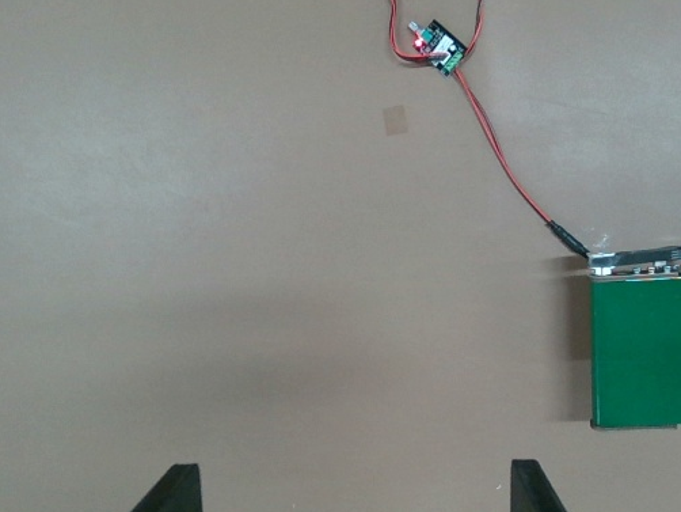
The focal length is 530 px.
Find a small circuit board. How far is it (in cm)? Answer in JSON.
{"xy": [434, 38], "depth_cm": 54.5}
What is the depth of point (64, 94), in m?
0.59
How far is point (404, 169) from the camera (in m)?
0.57
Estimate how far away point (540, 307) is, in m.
0.58
